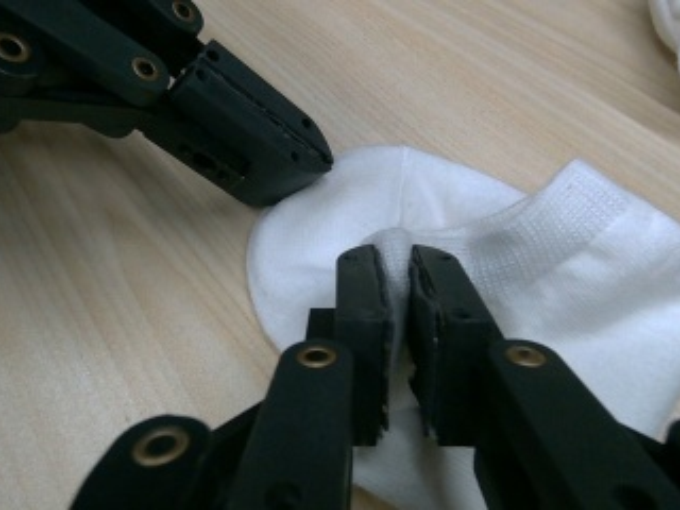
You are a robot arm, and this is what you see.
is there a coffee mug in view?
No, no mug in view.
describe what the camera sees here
A black gripper pinches white fabric that looks like a sock on a light wood-grain surface, with another black gripper touching it from the upper left.
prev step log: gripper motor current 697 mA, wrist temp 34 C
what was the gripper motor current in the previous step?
The gripper motor current was 697 mA.
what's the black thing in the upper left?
Another robot gripper
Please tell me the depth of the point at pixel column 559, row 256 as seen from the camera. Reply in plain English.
The distance from the camera to the point at pixel column 559, row 256 is 86 millimeters.
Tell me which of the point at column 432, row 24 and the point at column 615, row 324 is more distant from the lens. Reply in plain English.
Between the point at column 432, row 24 and the point at column 615, row 324, the greater distance from the camera belongs to the point at column 432, row 24.
